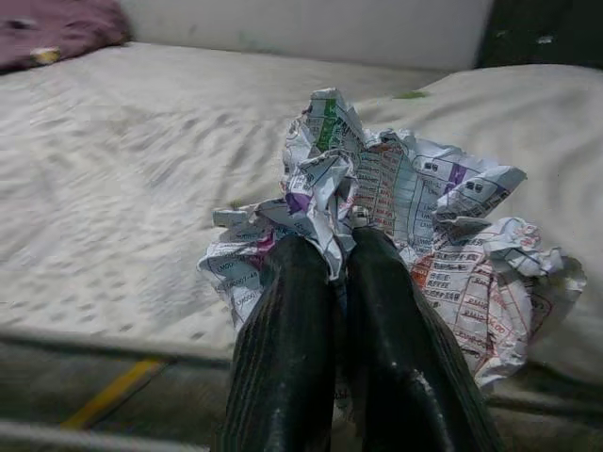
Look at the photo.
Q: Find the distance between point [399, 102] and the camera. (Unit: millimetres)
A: 365 mm.
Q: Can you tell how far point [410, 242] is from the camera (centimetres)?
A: 11.8 cm.
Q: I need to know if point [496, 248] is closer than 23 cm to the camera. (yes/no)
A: Yes.
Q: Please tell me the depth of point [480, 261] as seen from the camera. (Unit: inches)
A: 4.2 in.
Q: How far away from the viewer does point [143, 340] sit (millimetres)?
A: 283 mm.
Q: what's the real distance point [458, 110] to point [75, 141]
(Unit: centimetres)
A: 54.6 cm.
